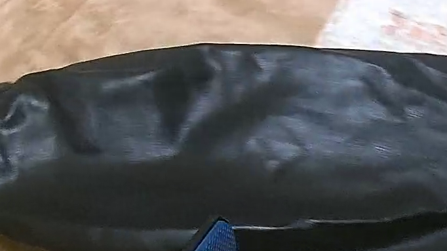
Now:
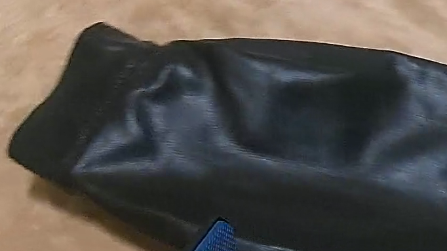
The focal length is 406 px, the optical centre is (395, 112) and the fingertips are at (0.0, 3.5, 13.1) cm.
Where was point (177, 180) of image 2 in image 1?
[29, 190]
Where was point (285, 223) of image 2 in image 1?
[118, 209]
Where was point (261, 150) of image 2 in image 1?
[93, 151]
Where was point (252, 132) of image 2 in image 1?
[85, 137]
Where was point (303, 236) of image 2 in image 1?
[133, 218]
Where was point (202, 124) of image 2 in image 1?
[45, 139]
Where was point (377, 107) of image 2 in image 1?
[189, 94]
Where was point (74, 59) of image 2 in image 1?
out of view
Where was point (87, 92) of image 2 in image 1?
out of view
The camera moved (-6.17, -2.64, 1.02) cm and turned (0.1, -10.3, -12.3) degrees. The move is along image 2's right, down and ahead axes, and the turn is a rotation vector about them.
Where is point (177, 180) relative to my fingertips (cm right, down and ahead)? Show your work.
Same point in image 1: (29, 190)
Lens distortion: too large to triangulate
Estimated depth ≈ 14.9 cm
Right of the camera ≈ -9.1 cm
Down from the camera ≈ 2.8 cm
From the fingertips = (right, down, depth) - fingertips = (-9.1, 2.8, 14.9) - (0.0, 3.5, 13.1) = (-9.1, -0.7, 1.8) cm
Would closing now pinch that exact spot? no
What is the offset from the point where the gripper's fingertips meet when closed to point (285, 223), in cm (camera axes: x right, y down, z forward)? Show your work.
Same point in image 1: (118, 209)
Lens distortion: too large to triangulate
Estimated depth ≈ 15.4 cm
Right of the camera ≈ -4.4 cm
Down from the camera ≈ 4.4 cm
From the fingertips = (right, down, depth) - fingertips = (-4.4, 4.4, 15.4) - (0.0, 3.5, 13.1) = (-4.4, 0.9, 2.3) cm
Would closing now pinch that exact spot? no
